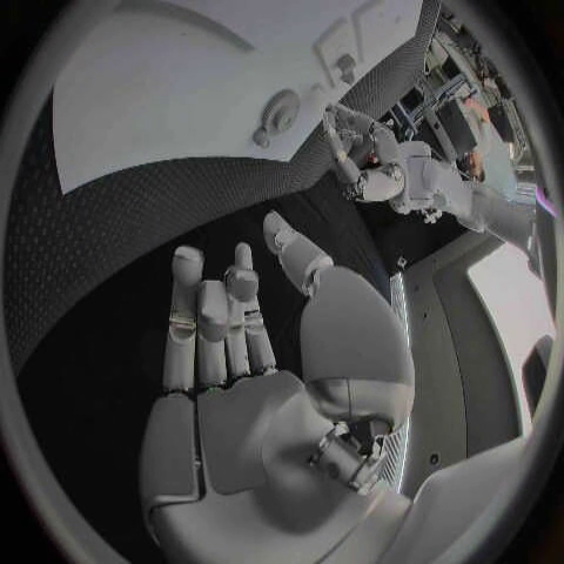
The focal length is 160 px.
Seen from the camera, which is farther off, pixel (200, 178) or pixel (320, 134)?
pixel (320, 134)
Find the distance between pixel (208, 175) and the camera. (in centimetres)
20.1
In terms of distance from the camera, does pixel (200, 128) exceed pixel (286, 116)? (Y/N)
N
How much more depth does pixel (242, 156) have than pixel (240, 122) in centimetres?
6.4
